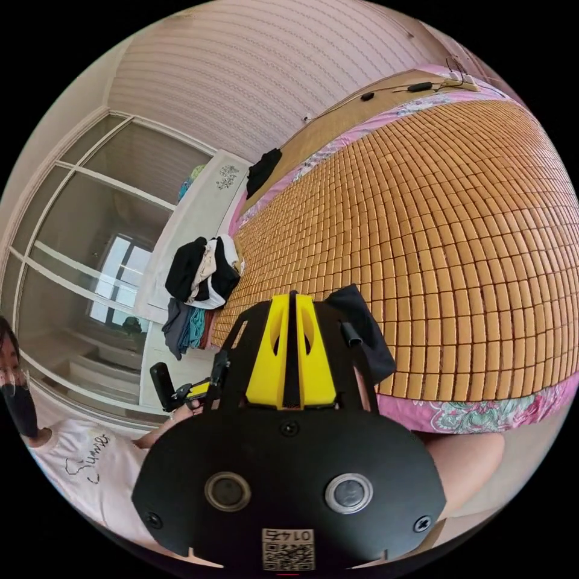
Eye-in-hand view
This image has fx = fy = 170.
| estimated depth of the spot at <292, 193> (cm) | 67.0 |
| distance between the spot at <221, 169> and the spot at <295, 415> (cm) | 188.1 |
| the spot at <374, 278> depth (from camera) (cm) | 28.6 |
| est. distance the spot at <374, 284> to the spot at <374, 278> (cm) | 1.4 |
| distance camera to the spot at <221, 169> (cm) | 127.7 |
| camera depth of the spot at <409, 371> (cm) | 19.4 |
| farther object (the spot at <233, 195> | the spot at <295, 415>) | spot at <233, 195> |
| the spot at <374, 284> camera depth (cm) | 28.1 |
